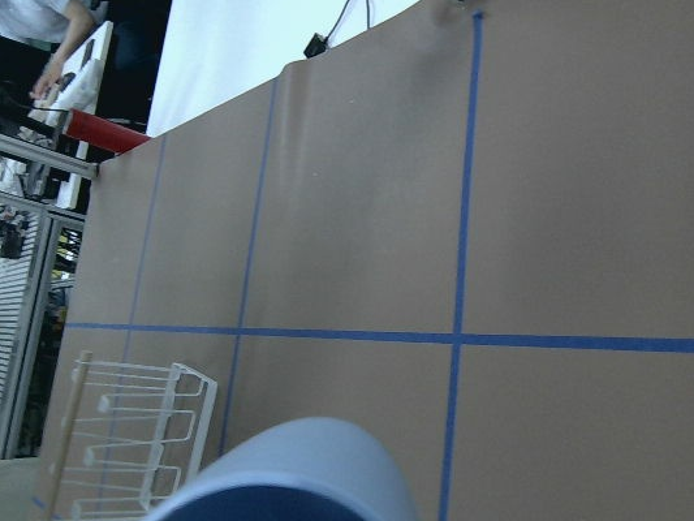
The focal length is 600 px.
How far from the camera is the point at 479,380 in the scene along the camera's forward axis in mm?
535

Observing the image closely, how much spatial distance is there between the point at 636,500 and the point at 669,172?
243mm

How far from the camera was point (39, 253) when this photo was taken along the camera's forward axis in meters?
1.925

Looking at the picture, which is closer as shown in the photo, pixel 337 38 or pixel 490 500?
pixel 490 500

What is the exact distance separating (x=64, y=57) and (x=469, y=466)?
2.458 m

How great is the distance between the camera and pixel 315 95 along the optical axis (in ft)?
2.758

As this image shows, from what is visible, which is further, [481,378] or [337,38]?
[337,38]

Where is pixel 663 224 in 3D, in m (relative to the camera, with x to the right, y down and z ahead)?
(0.238, -0.027, 0.442)

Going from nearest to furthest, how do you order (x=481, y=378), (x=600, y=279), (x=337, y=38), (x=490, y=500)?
(x=600, y=279)
(x=490, y=500)
(x=481, y=378)
(x=337, y=38)

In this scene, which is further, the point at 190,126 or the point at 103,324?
the point at 103,324

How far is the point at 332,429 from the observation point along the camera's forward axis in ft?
0.587

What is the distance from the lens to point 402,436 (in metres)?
0.588

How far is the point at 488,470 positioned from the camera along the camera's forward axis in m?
0.508

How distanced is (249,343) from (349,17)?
21.89 inches

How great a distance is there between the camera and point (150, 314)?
3.614 ft

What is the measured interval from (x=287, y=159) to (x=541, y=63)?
0.405 meters

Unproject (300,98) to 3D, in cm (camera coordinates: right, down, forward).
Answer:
(-6.7, -23.2, 86.9)

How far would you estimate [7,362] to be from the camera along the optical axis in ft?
6.066

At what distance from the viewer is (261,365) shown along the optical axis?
2.629ft

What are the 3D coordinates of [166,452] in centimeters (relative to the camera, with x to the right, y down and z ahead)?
(-28.0, 29.7, 93.9)

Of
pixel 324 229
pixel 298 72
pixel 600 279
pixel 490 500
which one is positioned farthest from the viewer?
pixel 298 72

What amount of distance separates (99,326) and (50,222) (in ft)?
2.744

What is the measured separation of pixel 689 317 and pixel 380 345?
1.017 ft
